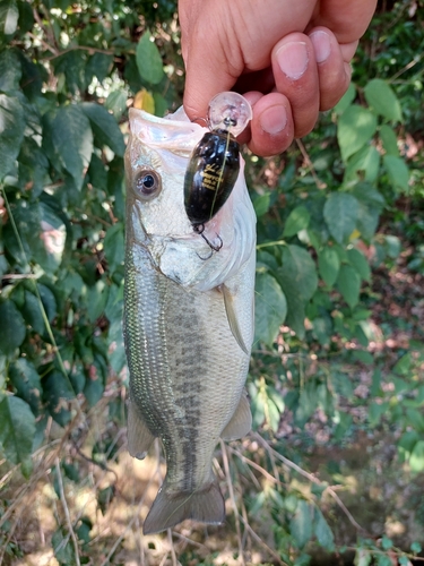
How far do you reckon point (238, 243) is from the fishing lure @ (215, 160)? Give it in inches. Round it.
approximately 2 inches
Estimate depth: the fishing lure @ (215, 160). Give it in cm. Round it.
approximately 21 centimeters
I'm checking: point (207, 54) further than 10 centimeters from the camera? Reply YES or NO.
YES
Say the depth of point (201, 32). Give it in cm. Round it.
approximately 25 centimeters
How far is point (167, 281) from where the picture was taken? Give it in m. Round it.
approximately 0.27 meters
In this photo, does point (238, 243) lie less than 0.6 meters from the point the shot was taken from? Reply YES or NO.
YES
